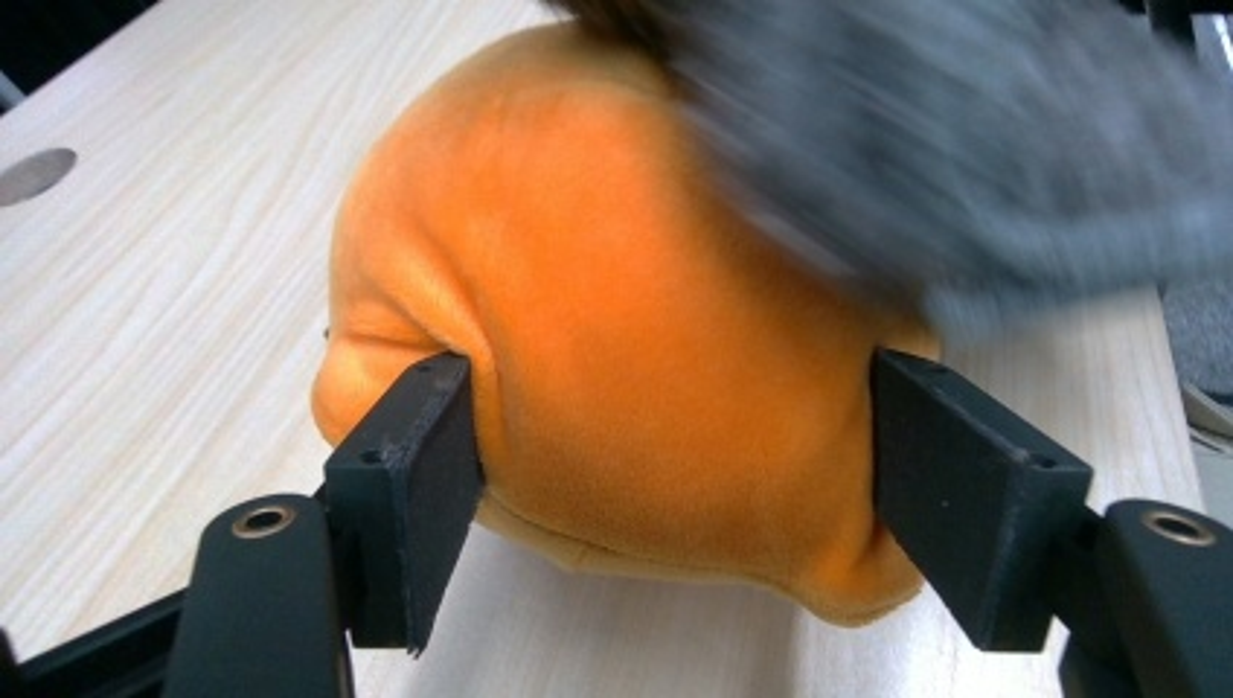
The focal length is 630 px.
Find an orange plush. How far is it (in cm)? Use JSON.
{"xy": [545, 251], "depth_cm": 8.7}
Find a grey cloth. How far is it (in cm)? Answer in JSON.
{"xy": [972, 146], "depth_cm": 8.5}
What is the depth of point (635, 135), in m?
0.09
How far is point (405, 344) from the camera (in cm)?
9.6
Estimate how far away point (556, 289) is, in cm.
8.7
